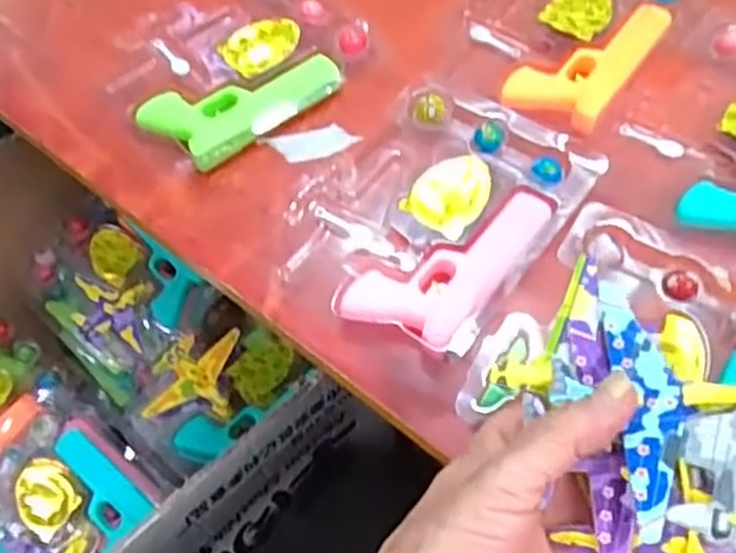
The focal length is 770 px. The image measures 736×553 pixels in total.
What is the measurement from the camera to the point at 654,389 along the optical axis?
11.19 inches

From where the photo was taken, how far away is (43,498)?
0.575 meters

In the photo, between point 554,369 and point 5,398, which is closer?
point 554,369

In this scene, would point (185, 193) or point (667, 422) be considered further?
point (185, 193)

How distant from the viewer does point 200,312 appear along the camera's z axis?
2.267 ft

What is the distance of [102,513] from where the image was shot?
1.866ft

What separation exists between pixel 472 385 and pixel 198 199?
0.662 ft

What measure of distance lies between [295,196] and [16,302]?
0.418 m

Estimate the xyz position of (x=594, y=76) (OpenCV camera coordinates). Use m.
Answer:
(0.141, -0.124, 0.475)

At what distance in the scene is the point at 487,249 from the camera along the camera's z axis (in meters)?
0.410

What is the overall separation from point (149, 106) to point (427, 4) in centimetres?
20.1

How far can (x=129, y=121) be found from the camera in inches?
18.80

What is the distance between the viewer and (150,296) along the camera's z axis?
0.681 meters

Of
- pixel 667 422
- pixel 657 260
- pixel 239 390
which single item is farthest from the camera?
pixel 239 390

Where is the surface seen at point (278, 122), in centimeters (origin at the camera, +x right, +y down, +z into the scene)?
(-5.6, -9.7, 48.2)

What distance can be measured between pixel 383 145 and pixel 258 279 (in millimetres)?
113

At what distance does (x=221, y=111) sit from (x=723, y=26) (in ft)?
1.063

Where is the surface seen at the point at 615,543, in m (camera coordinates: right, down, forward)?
(0.089, 0.096, 0.275)

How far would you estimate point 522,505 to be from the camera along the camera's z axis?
257 mm

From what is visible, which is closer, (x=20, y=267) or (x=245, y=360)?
(x=245, y=360)

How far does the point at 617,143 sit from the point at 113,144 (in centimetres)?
31.0

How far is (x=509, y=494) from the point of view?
0.258 meters

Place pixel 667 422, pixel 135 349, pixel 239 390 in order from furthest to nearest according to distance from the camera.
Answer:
pixel 135 349 > pixel 239 390 > pixel 667 422
